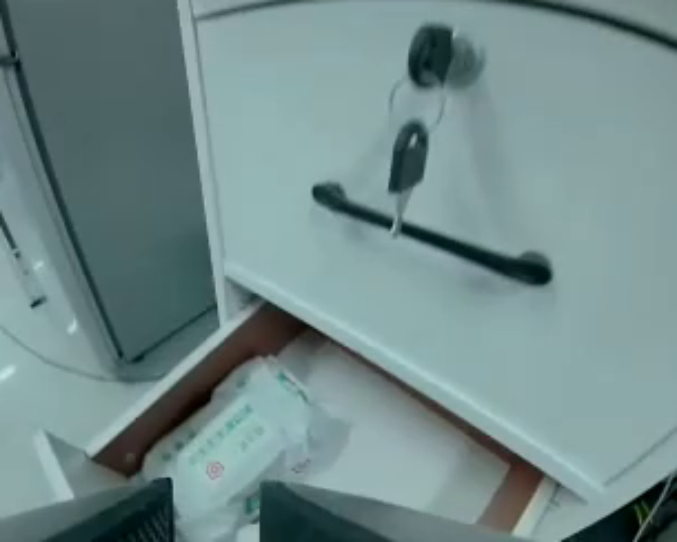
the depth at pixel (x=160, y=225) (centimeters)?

68.4 cm

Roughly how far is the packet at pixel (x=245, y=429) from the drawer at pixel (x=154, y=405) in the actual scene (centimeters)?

10.0 cm

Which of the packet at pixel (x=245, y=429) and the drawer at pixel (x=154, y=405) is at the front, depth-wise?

the drawer

